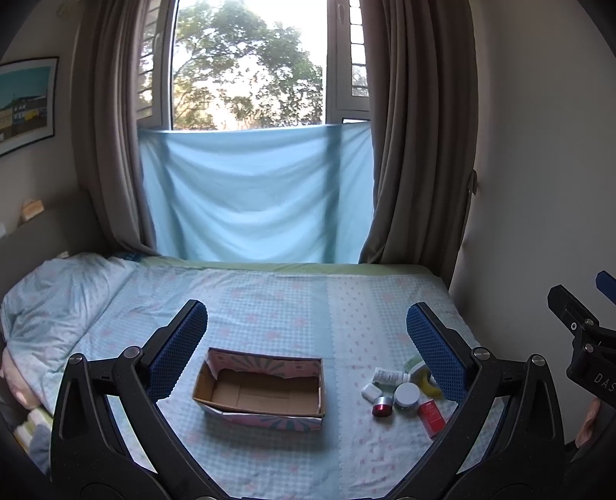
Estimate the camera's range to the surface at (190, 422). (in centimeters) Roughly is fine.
42 centimeters

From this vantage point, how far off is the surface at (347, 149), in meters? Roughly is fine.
1.08 meters

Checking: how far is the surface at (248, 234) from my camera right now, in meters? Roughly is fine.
1.28 meters

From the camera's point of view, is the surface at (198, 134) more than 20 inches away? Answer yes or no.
yes

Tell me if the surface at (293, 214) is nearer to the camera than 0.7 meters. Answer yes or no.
no

